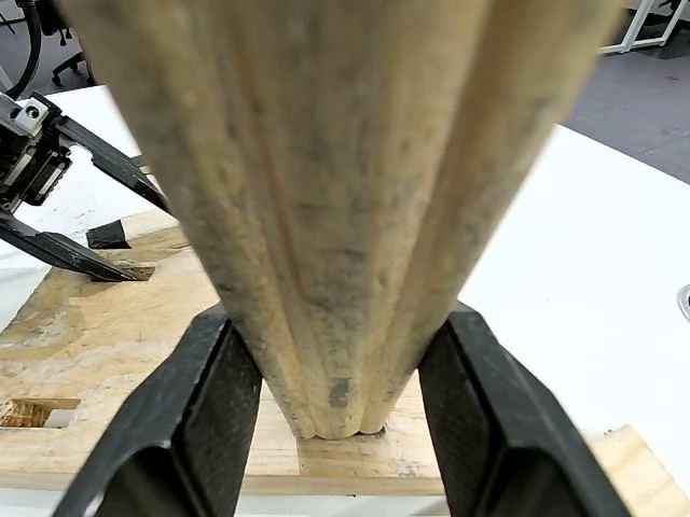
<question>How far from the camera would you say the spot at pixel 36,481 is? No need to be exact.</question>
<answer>13 cm</answer>
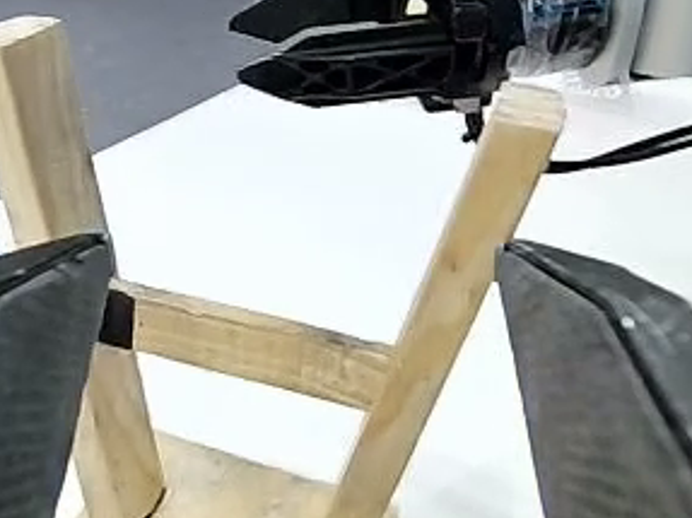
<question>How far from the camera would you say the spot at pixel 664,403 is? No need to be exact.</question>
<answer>6 cm</answer>
